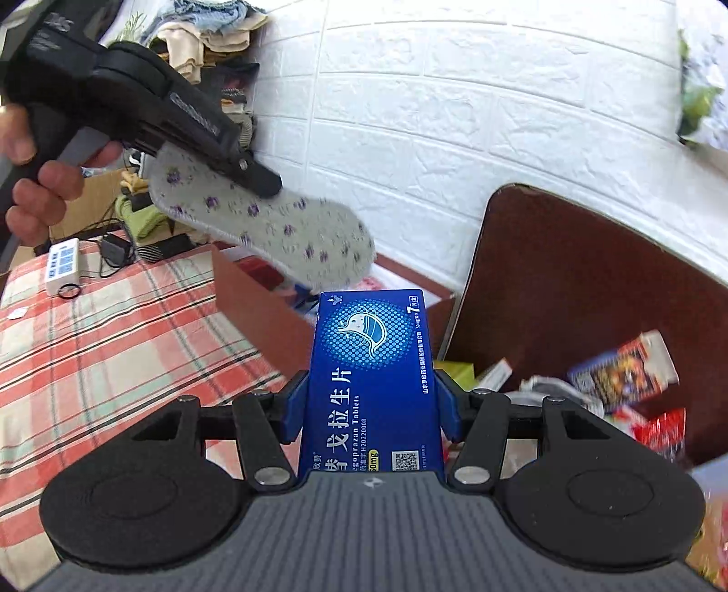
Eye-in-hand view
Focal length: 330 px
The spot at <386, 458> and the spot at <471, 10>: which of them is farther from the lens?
spot at <471, 10>
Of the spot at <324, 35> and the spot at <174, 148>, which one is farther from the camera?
spot at <324, 35>
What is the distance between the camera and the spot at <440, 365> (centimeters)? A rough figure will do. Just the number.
41
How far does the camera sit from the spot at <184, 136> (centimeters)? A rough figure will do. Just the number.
12
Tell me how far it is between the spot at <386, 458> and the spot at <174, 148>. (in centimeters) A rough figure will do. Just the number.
17
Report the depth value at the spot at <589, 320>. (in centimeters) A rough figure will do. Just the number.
28
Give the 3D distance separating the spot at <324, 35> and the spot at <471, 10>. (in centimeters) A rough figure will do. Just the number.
25
